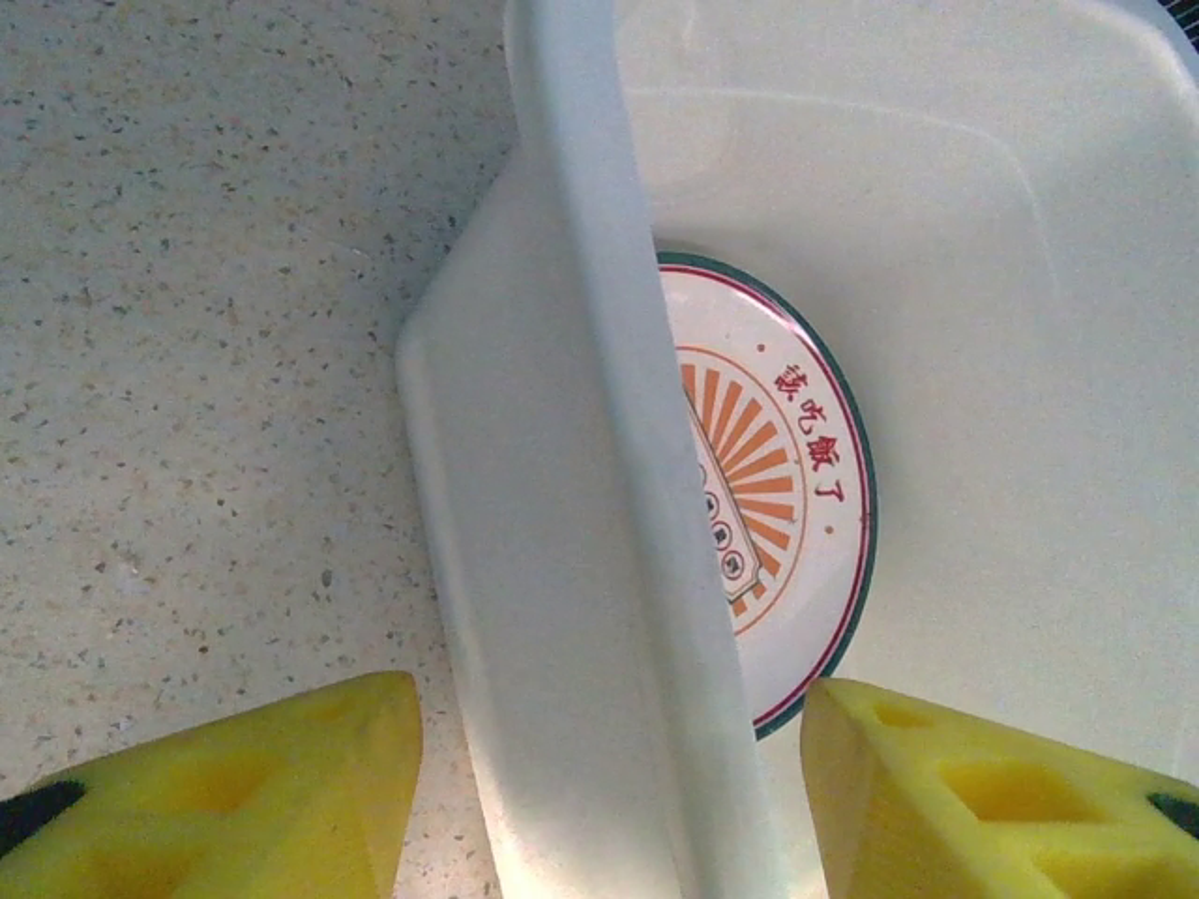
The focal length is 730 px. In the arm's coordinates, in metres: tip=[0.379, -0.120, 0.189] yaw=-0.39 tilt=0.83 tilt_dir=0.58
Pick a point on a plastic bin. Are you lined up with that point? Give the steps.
Plastic bin: pixel (960, 178)
Spot straight below the gripper: (335, 631)
Offset right in the picture ≈ 0.171 m
Offset up in the picture ≈ 0.154 m
Picture right, in the arm's axes = (cos(yaw), sin(yaw)) = (cos(-0.39), sin(-0.39)) = (0.925, -0.380)
Picture up, in the arm's axes = (-sin(yaw), cos(yaw)) = (0.380, 0.925)
Move = offset right × picture right + offset up × picture up = 0.171 × (0.925, -0.380) + 0.154 × (0.380, 0.925) = (0.217, 0.077) m
New position = tip + move = (0.379, -0.120) + (0.217, 0.077) = (0.596, -0.043) m
Distance to move = √(0.217² + 0.077²) = 0.230 m
Lined up (within 0.02 m)? 0.230 ≥ 0.02, so no
